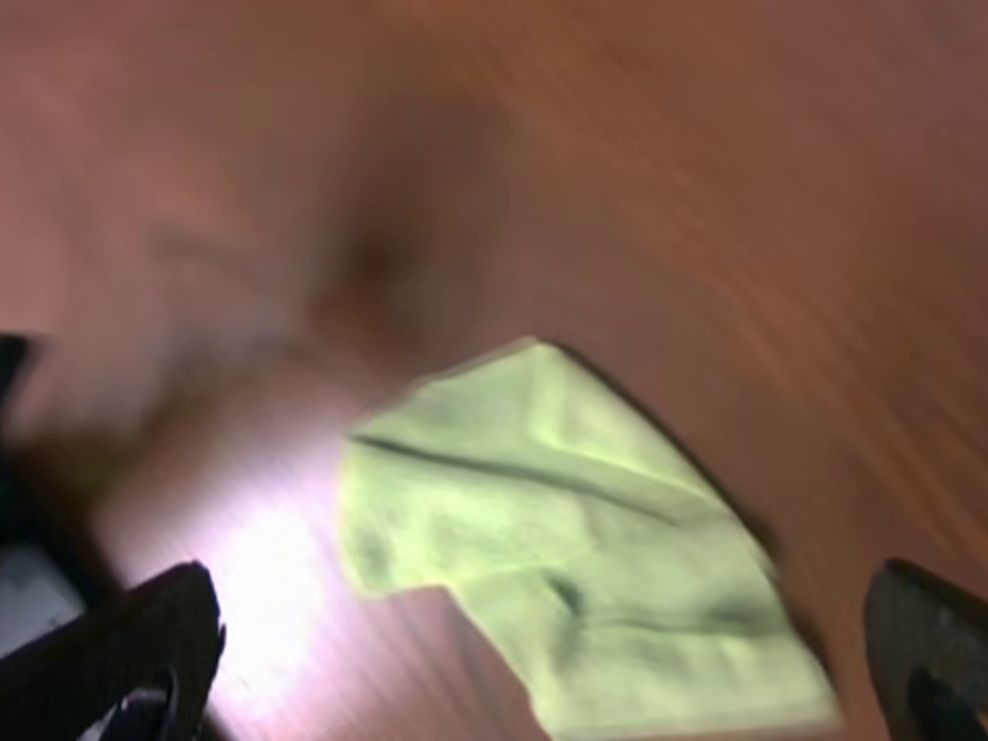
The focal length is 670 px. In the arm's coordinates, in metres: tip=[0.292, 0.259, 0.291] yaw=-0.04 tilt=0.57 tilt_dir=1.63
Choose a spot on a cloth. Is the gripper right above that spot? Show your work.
Cloth: pixel (525, 503)
Where the gripper would land: (567, 502)
Gap right in the image ≈ -0.024 m
Gap up in the image ≈ 0.000 m
Image right, in the arm's axes = (cos(yaw), sin(yaw)) = (cos(-0.04), sin(-0.04)) = (0.999, -0.040)
Image up, in the arm's axes = (-sin(yaw), cos(yaw)) = (0.040, 0.999)
Move = gap right × image right + gap up × image up = -0.024 × (0.999, -0.040) + 0.000 × (0.040, 0.999) = (-0.024, 0.001) m
Goal = tip + move = (0.292, 0.259) + (-0.024, 0.001) = (0.268, 0.260) m
Distance to move = √((-0.024)² + 0.001²) = 0.024 m
Lined up (within 0.02 m)? 0.024 ≥ 0.02, so no
